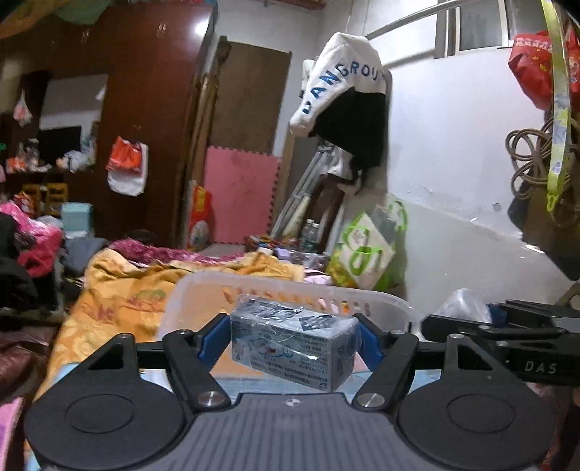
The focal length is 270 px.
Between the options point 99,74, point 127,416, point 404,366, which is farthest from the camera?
point 99,74

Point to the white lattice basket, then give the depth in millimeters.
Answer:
(202,290), 270 millimeters

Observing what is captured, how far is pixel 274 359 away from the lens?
0.433 feet

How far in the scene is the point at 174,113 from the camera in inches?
69.97

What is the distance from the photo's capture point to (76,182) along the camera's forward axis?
1.712 metres

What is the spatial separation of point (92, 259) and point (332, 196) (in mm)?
1347

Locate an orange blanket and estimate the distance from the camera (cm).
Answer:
[120,290], 81.7 cm

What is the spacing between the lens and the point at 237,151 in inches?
95.40

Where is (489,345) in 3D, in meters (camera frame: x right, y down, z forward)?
(0.112, 0.050, 0.116)

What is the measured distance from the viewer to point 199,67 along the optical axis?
1805 millimetres

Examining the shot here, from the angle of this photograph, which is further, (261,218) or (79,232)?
(261,218)

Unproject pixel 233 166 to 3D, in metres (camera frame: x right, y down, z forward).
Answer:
(-0.546, -0.871, 2.459)

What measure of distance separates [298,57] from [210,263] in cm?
241.8

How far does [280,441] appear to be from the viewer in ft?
0.157

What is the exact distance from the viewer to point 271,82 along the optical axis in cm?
230.6

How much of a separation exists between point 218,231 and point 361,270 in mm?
1906

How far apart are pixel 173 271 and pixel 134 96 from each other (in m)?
1.678

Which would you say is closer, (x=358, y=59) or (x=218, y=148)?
(x=358, y=59)

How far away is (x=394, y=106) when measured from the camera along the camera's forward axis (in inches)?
43.60
